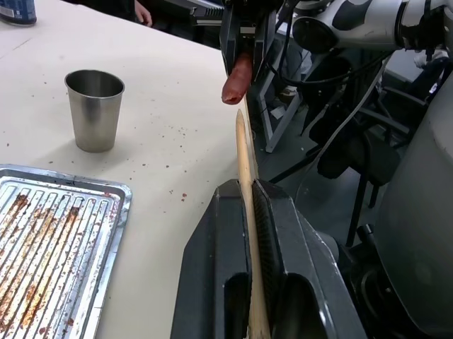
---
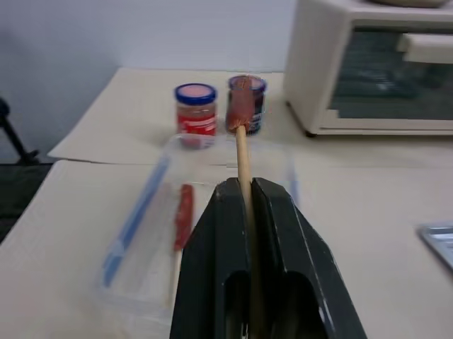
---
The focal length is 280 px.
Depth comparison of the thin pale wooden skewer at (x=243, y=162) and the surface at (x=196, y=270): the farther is the thin pale wooden skewer at (x=243, y=162).
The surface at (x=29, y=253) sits 0.279 metres from the camera.
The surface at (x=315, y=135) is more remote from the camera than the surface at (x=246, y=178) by 0.365 metres.
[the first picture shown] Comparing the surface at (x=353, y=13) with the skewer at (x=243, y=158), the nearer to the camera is the skewer at (x=243, y=158).
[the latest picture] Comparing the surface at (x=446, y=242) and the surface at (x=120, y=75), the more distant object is the surface at (x=120, y=75).
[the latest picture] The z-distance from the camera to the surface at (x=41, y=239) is 0.293 metres.
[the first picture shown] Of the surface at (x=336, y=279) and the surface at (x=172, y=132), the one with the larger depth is the surface at (x=172, y=132).
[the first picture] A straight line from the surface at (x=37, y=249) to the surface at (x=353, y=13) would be 0.448 metres long.
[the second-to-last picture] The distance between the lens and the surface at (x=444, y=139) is 0.279 metres.
